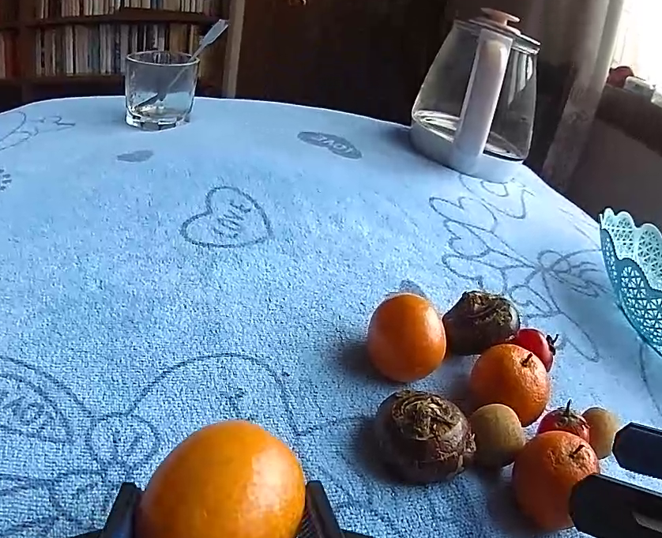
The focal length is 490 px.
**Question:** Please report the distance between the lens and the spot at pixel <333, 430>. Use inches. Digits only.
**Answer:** 7.2

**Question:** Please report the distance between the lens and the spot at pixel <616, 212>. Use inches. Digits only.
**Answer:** 43.6

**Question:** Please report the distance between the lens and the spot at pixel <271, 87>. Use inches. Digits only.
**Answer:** 79.1

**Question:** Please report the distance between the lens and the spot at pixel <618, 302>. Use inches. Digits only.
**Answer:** 15.0

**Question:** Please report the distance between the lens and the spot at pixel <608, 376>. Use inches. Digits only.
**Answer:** 10.9

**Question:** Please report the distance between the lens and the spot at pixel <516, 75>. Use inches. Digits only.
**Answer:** 20.9

